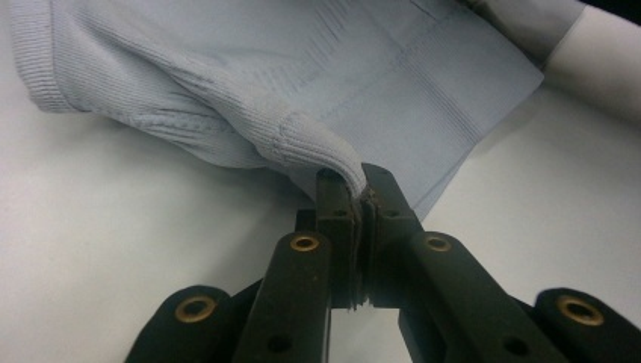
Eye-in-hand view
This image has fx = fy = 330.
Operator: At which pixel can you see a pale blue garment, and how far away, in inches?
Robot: <318, 83>, 6.7 inches
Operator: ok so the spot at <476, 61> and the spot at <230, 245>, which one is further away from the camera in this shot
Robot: spot at <476, 61>
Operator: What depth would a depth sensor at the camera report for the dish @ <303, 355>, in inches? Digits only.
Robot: dish not found
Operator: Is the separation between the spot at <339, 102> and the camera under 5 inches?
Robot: no
